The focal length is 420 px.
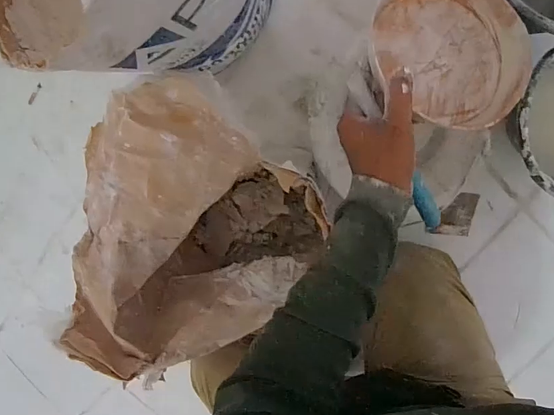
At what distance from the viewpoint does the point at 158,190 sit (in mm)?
458

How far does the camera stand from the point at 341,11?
65.2cm

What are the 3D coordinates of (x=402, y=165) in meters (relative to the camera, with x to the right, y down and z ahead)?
(0.106, -0.035, 0.339)

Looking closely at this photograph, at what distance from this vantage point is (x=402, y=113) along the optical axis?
1.080 ft

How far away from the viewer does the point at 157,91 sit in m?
0.48

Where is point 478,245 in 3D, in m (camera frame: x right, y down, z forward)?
(0.359, 0.080, 0.689)

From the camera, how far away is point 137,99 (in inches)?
18.57

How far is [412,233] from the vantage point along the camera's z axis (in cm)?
69.9

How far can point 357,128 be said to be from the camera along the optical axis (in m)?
0.35

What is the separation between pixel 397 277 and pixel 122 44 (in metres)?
0.49

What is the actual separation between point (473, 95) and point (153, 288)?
486 millimetres

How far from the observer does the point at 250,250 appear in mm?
709

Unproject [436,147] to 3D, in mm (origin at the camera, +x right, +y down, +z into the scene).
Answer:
(250, -92, 616)

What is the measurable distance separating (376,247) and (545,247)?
0.52 meters

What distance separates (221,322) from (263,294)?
0.220 feet

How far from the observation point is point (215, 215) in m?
0.69

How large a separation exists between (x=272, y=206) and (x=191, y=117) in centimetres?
21.7
